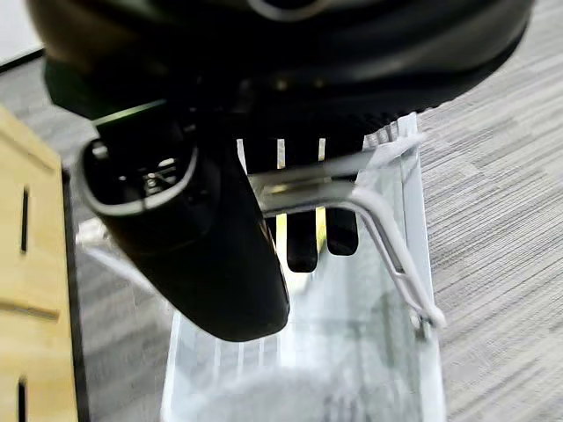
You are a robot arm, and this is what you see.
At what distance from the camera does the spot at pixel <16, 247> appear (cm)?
Roughly 58.4 centimetres.
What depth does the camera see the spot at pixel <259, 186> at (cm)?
Roughly 9.1 centimetres.
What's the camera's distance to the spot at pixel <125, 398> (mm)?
Roughly 563 millimetres.
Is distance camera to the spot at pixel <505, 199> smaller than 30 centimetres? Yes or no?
No.
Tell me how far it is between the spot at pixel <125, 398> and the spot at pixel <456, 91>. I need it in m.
Roughly 0.746 metres.
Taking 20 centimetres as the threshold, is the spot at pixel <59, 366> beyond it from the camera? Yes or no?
Yes.
